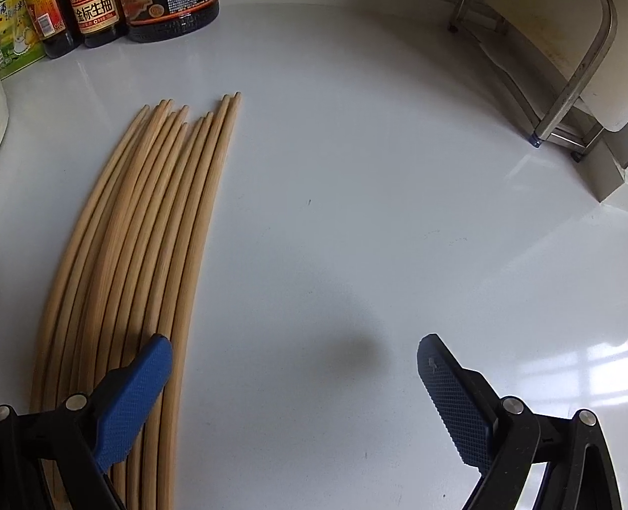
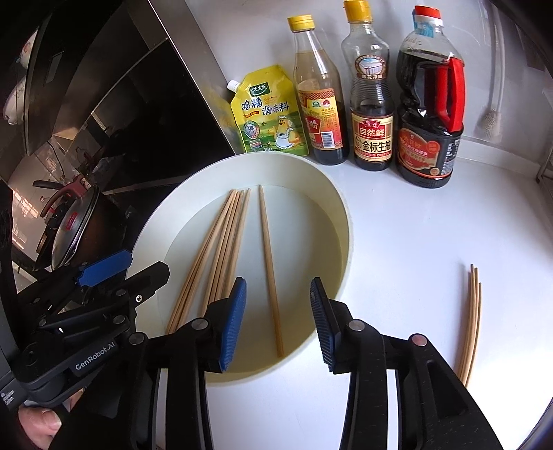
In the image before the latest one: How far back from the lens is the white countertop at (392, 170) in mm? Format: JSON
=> {"answer_mm": 170}
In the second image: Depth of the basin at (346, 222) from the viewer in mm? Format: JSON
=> {"answer_mm": 184}
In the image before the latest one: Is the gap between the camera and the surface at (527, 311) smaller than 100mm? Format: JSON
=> {"answer": false}
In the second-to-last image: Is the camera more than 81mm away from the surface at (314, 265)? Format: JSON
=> {"answer": true}
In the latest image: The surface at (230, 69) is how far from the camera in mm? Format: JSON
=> {"answer_mm": 285}
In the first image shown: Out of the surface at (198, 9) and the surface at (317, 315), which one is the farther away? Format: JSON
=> {"answer": "surface at (198, 9)"}
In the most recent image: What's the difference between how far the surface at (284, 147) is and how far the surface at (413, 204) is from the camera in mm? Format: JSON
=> {"answer_mm": 110}
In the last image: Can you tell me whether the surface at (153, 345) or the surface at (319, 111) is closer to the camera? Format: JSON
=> {"answer": "surface at (153, 345)"}
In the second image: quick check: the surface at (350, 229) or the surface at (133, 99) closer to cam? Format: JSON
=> {"answer": "surface at (350, 229)"}
